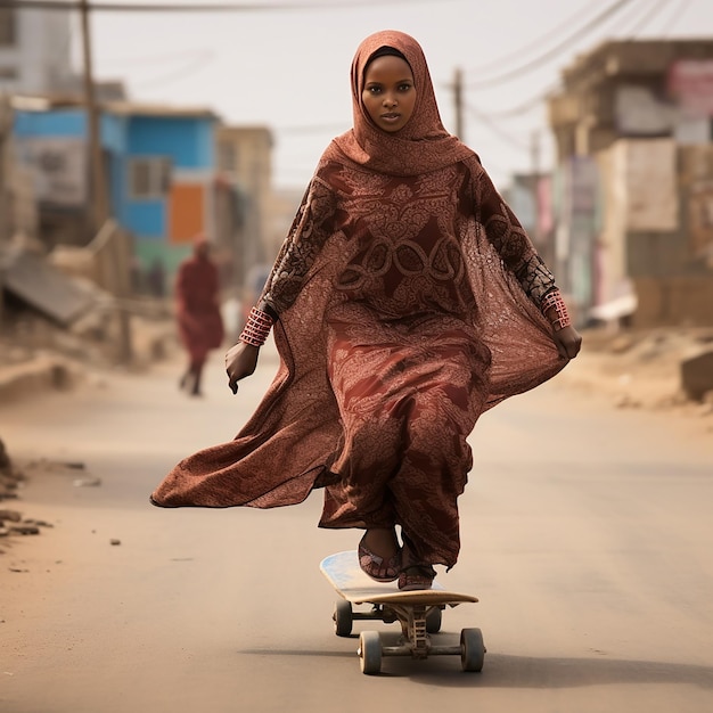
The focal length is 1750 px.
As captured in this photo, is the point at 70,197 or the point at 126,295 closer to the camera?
the point at 126,295

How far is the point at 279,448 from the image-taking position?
20.1 feet

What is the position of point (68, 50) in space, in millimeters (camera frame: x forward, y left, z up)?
(77812, 12756, 13564)

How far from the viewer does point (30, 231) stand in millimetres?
37000

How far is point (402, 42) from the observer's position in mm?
5781

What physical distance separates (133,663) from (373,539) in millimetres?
902

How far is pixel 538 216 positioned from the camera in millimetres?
57312

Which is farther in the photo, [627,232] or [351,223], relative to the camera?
[627,232]

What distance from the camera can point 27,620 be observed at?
22.1 ft

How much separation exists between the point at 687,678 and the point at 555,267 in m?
46.1

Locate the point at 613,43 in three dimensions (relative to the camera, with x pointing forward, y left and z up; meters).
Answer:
(39.47, -5.78, 7.03)

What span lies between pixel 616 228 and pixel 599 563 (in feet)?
100

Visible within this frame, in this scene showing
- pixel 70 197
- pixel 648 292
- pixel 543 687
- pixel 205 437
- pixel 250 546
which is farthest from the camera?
pixel 70 197

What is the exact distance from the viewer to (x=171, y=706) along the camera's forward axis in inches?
204

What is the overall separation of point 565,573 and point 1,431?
29.4 ft

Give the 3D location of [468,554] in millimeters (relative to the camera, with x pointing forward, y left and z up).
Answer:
(8523, -545, -960)

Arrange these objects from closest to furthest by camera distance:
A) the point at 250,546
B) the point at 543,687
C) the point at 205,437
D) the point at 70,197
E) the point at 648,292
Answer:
1. the point at 543,687
2. the point at 250,546
3. the point at 205,437
4. the point at 648,292
5. the point at 70,197

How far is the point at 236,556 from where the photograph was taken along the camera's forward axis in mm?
8477

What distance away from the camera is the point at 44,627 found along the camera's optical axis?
6.59m

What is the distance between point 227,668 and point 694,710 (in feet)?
5.12

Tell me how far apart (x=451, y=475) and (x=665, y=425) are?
10.8m

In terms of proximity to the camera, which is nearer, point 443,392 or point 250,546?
point 443,392

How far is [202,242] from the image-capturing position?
69.5 ft
